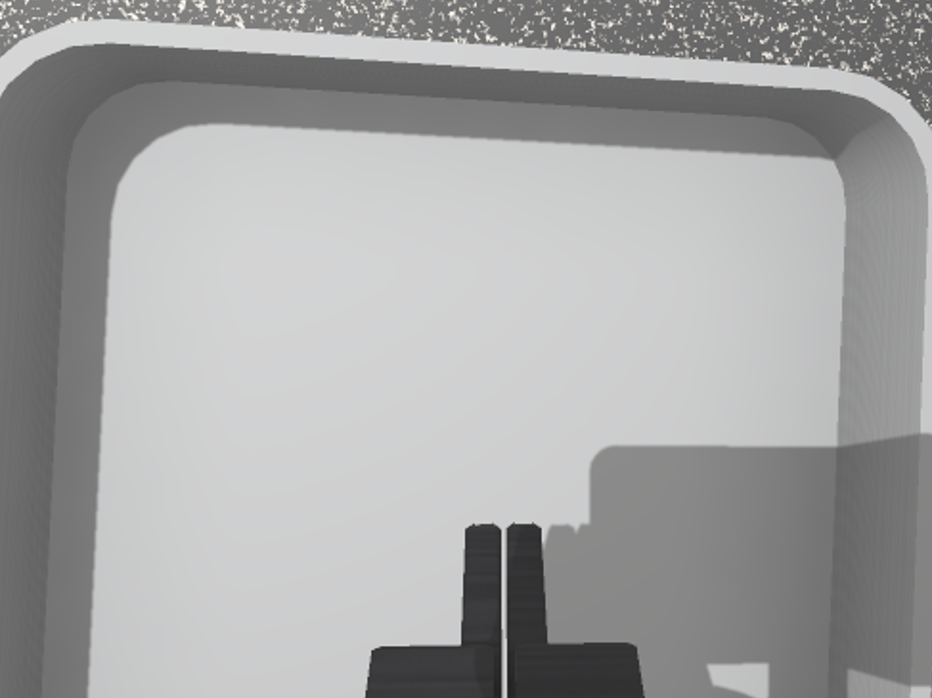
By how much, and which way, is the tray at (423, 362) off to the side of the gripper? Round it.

Left 0.02 m.

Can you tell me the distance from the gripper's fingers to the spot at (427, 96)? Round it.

Approx. 0.10 m.

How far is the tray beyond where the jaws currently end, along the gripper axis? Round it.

Approx. 0.05 m.

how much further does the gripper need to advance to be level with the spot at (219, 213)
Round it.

Approx. 0.07 m.

